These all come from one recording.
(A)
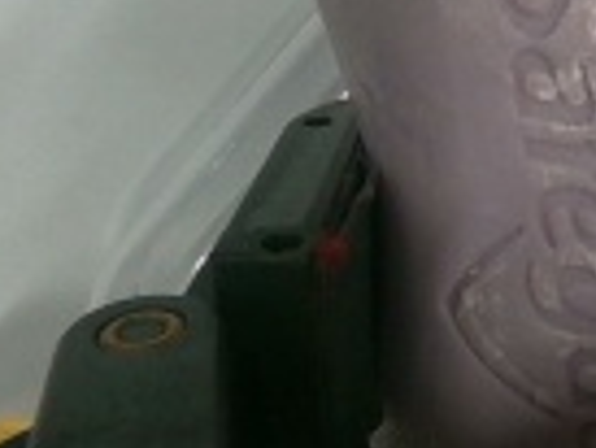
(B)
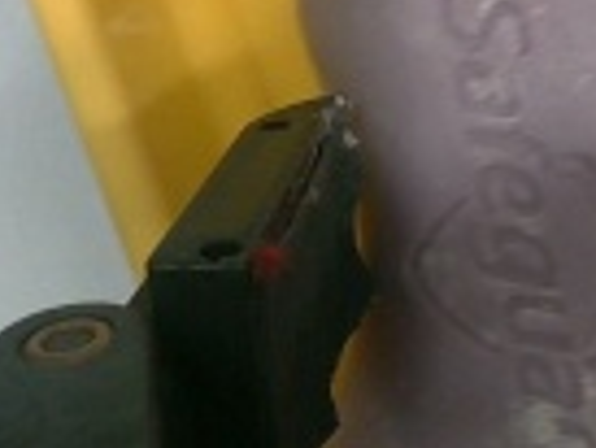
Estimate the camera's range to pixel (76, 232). 151 millimetres.
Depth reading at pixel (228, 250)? 77 millimetres.
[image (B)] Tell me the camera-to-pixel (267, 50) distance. 139 millimetres.
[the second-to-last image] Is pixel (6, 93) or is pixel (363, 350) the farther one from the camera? Pixel (6, 93).
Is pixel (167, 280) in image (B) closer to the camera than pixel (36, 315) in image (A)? Yes.
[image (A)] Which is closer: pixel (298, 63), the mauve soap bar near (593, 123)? The mauve soap bar near (593, 123).
